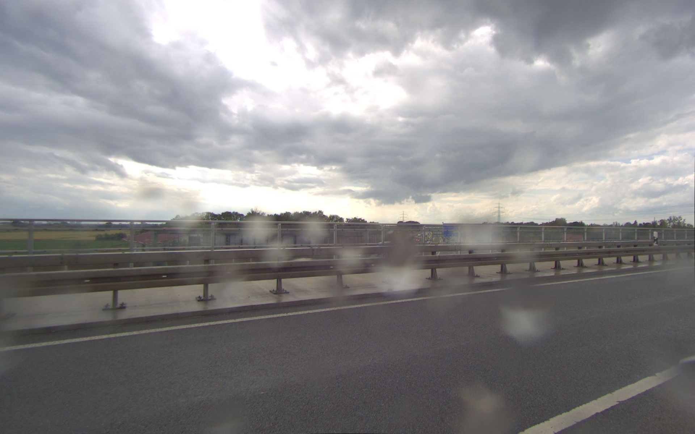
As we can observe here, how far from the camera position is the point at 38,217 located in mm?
7525

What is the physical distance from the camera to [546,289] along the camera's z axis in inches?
306

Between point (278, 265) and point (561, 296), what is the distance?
563cm

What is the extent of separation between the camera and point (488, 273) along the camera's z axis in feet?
31.1

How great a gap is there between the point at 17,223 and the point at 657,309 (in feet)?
40.5

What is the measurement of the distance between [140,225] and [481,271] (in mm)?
8763

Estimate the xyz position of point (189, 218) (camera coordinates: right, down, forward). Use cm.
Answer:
(-407, -2, 903)

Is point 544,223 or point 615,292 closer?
point 615,292

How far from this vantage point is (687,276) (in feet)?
33.1

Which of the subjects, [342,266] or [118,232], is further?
[118,232]

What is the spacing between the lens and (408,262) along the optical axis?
26.5ft

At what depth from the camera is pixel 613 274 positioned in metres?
10.4

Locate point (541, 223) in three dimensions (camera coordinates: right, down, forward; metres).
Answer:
(8.90, 0.18, 16.56)

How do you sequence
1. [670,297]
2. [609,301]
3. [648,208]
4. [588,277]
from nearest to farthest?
1. [609,301]
2. [670,297]
3. [588,277]
4. [648,208]

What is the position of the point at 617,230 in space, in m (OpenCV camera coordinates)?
(15.17, 0.60, 20.23)

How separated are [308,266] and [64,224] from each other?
5.56 meters

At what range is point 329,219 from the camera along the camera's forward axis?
10919 millimetres

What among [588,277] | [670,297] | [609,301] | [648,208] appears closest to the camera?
[609,301]

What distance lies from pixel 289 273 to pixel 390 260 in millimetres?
2434

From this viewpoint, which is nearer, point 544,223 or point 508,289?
point 508,289

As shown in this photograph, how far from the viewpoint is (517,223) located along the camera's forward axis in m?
15.6

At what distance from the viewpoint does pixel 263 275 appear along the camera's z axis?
21.1 feet

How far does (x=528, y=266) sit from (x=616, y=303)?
4.40m
